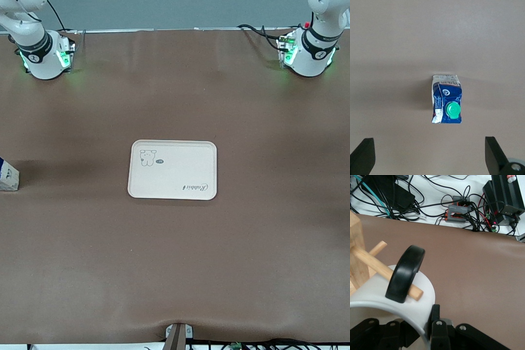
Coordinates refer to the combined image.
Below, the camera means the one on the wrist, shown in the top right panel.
Which side would I find the milk @ (447, 105) on relative to my fingers, left or right?
Right, no doubt.
How far forward of the tool tip is the milk @ (447, 105), along the tool axis?
It's 23.8 cm.
